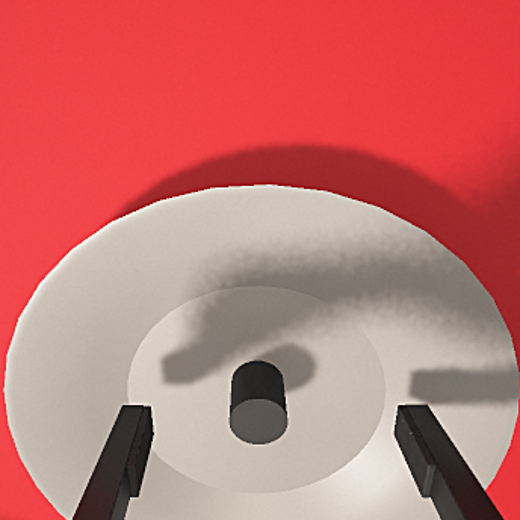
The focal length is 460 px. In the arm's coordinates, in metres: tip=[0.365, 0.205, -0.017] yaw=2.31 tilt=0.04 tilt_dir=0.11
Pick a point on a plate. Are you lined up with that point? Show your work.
Plate: pixel (290, 309)
Spot straight below the gripper: (273, 419)
Gap right in the picture ≈ 0.006 m
Gap up in the picture ≈ 0.030 m
Picture right, in the arm's axes = (cos(yaw), sin(yaw)) = (cos(2.31), sin(2.31)) = (-0.674, 0.739)
Picture up, in the arm's axes = (-sin(yaw), cos(yaw)) = (-0.739, -0.674)
Move = gap right * picture right + gap up * picture up = 0.006 * (-0.674, 0.739) + 0.030 * (-0.739, -0.674) = (-0.026, -0.016) m
Target = tip + move = (0.365, 0.205) + (-0.026, -0.016) = (0.339, 0.189) m
Distance to move = sqrt((-0.026)^2 + (-0.016)^2) = 0.031 m
Lined up (within 0.02 m)? 0.031 >= 0.02, so no
